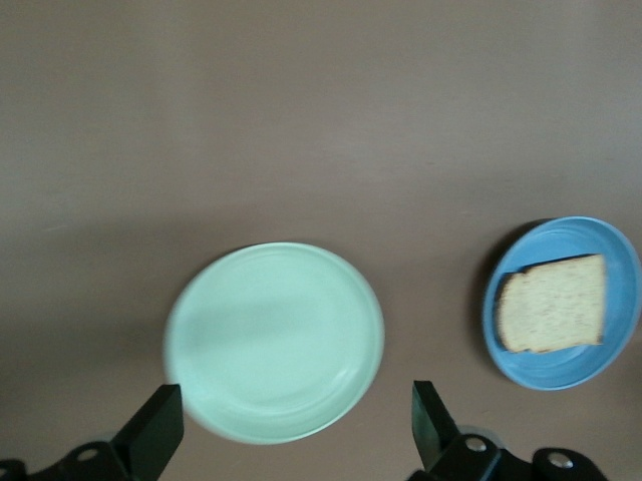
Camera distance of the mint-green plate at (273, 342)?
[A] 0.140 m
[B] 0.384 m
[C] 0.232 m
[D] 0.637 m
B
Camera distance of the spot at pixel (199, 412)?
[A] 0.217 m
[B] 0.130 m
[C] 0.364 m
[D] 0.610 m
C
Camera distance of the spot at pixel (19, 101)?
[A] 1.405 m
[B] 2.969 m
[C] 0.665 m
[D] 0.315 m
D
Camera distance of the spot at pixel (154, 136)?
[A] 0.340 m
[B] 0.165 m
A
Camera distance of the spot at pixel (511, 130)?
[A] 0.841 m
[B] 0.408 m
B
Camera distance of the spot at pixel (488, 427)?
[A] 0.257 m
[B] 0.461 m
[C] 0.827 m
B
